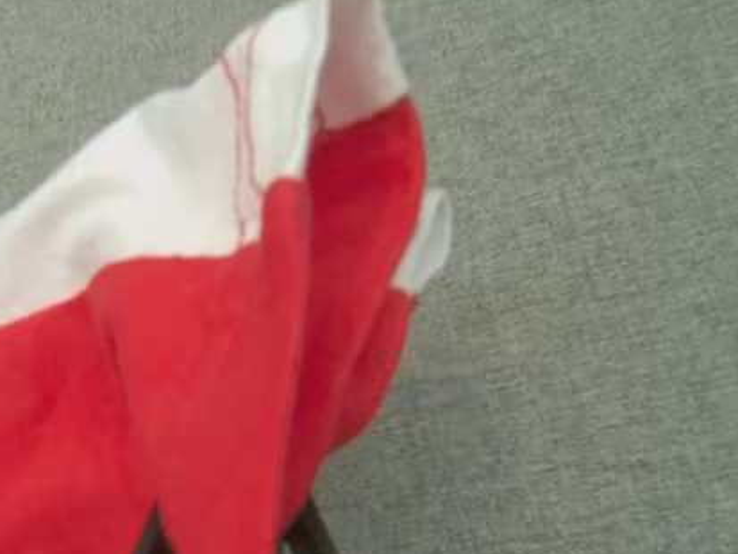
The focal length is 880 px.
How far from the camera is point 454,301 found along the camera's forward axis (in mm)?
177

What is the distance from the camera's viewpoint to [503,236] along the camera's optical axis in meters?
0.184

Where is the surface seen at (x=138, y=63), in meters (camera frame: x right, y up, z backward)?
(-0.057, 0.052, -0.229)

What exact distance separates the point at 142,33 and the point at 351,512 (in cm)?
14.1

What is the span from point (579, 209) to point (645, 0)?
0.056 meters

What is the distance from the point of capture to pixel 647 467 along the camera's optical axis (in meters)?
0.155

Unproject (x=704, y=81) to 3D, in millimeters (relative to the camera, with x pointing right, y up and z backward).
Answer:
(64, 36, -200)

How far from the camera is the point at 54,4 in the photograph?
251 mm

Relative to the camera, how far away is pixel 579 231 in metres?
0.183

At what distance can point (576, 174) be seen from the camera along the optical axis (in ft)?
0.625

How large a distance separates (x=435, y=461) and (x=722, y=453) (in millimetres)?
46

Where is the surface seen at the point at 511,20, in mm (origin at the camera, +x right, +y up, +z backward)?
(29, 54, -217)

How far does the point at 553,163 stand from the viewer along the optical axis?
0.193 m

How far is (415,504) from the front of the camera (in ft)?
0.506

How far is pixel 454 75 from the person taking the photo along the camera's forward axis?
210 mm
